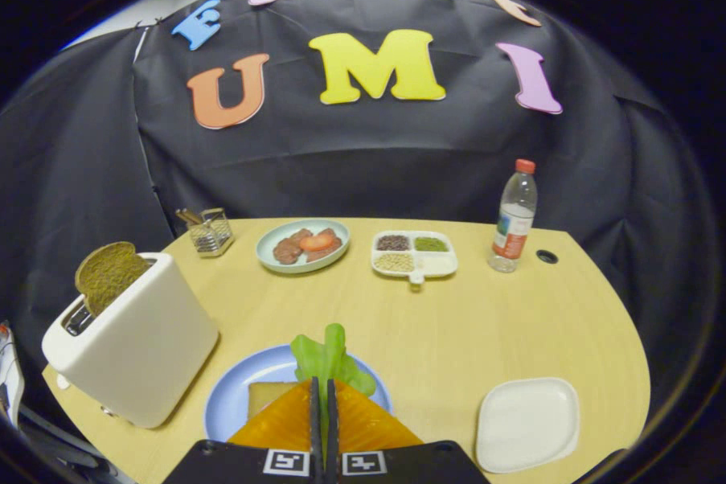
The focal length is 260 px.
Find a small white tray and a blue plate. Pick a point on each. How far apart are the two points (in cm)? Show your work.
Small white tray: at (436, 263), depth ~ 44.3 cm
Blue plate: at (268, 366), depth ~ 29.4 cm
Gap in the image plane ~ 30.5 cm
Depth gap = 44.3 - 29.4 = 14.9 cm
Straight-line distance = sqrt(gap in the image plane**2 + depth gap**2) = sqrt(30.5**2 + 14.9**2) = 33.9 cm
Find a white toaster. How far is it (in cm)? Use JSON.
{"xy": [129, 354], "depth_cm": 18.7}
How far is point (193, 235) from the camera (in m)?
0.55
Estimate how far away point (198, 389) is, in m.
0.28
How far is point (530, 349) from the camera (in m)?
0.27
